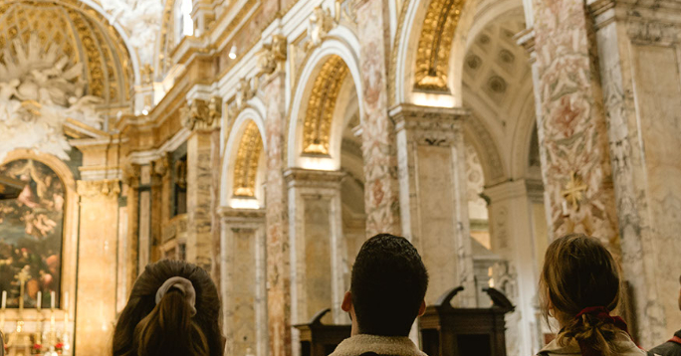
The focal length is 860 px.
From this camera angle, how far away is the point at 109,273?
22.6 metres

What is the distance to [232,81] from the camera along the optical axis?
16.6m

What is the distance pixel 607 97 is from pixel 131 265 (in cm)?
1718

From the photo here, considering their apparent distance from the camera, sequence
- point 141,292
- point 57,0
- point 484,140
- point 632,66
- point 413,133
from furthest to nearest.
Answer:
point 57,0 → point 484,140 → point 413,133 → point 632,66 → point 141,292

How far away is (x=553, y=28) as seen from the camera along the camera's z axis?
758cm

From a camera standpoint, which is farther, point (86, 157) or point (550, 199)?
point (86, 157)

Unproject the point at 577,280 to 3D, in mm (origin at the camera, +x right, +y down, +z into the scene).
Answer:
(584, 254, 2174)

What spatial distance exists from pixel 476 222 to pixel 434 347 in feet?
38.6

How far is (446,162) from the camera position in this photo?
1014cm

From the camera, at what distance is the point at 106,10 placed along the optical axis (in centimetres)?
2311

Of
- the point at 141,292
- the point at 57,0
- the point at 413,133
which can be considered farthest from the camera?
the point at 57,0

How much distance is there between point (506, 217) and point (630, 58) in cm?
991

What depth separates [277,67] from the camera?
14.0 m

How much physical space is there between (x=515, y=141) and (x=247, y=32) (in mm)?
5460

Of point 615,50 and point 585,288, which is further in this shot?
point 615,50

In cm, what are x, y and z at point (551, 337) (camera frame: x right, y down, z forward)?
(168, 128, 703)

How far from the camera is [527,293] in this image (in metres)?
15.9

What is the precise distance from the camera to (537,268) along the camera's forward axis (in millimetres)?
15755

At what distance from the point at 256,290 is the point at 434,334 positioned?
21.1 feet

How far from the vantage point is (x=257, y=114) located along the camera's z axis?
15096mm

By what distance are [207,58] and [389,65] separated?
7991 millimetres

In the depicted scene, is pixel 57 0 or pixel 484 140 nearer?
pixel 484 140

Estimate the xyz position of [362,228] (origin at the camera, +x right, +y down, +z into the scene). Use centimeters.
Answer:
(51, 117, 2026)
